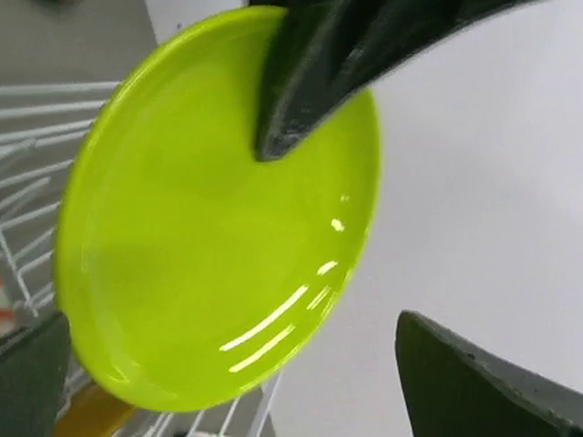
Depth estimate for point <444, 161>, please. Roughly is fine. Around 29 inches.
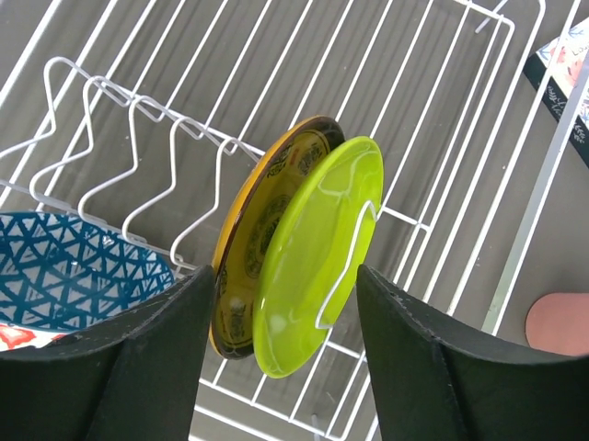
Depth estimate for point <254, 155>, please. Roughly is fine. Around 11 inches.
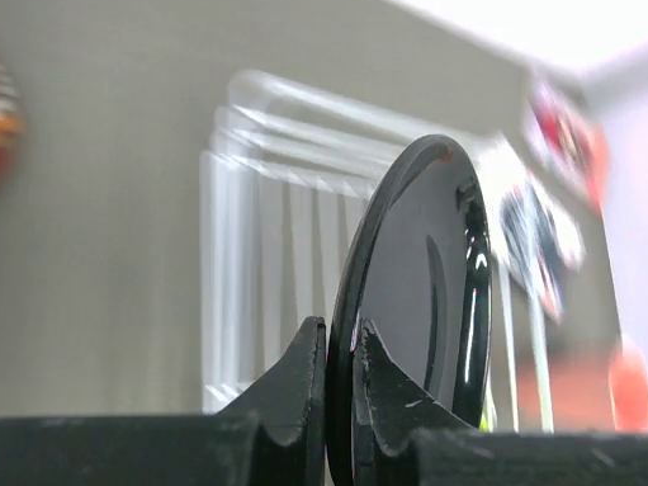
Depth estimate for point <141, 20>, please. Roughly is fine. Around 17 inches.
